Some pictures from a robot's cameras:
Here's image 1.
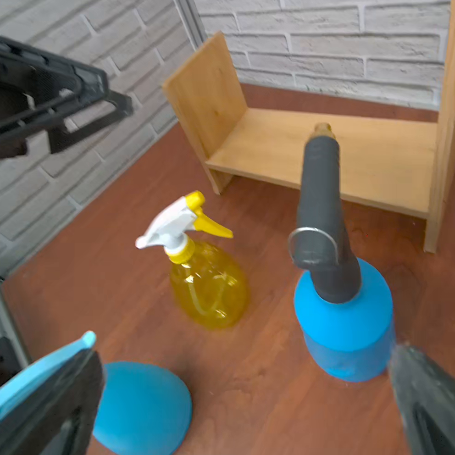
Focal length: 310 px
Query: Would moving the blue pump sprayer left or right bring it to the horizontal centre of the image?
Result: left
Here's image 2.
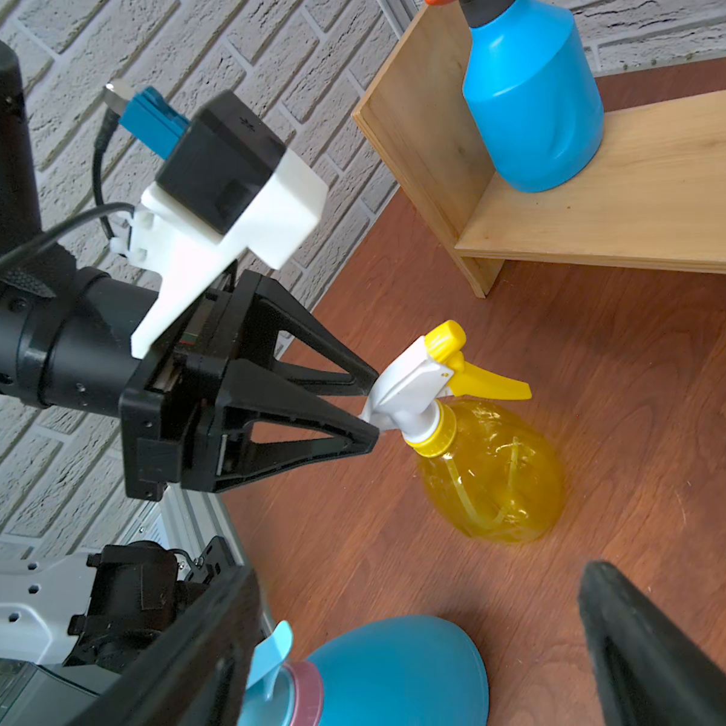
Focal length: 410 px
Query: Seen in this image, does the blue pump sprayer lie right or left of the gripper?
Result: right
